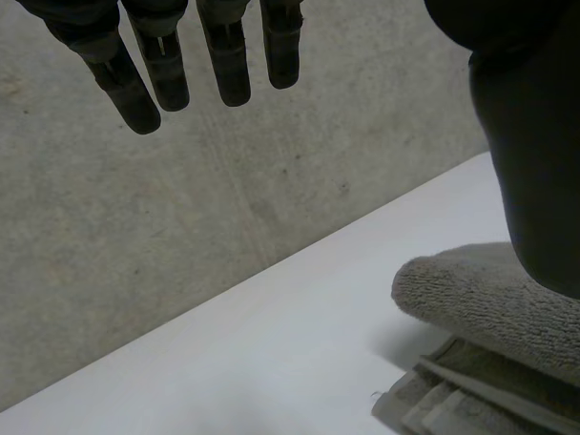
What's the distance from my viewpoint to the towel seen at (481,309)? Reply in plain English. Answer: Looking through the camera, the towel seen at (481,309) is about 24.2 cm away.
How far from the camera would you say the spot at (324,351) is? Reply in plain English. Answer: The picture puts the spot at (324,351) at a depth of 40.5 cm.
I'd like the distance from the camera to the spot at (545,309). Reply in plain English. Answer: In camera coordinates, the spot at (545,309) has a depth of 21.2 cm.
If you measured from the camera, would the spot at (461,279) or the spot at (83,299) be closer? Reply in plain English. Answer: Out of the spot at (461,279) and the spot at (83,299), closest to the camera is the spot at (461,279).
Find out if the spot at (258,300) is farther than 30 cm from the camera
Answer yes or no. Answer: yes
